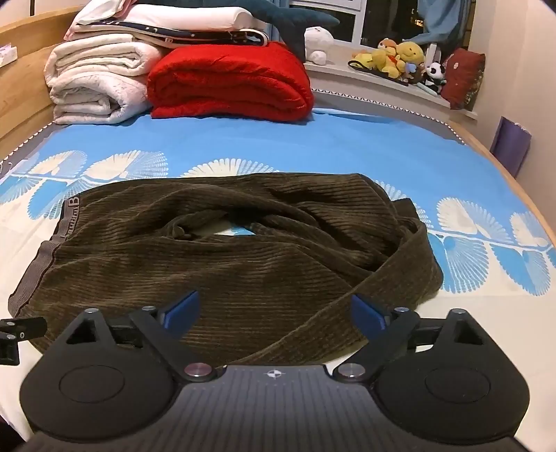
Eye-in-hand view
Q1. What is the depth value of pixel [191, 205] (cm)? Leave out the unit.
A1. 39.9

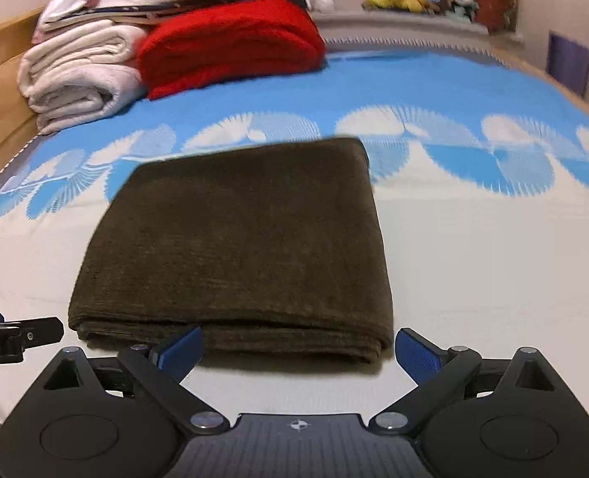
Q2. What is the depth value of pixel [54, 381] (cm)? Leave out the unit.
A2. 6.4

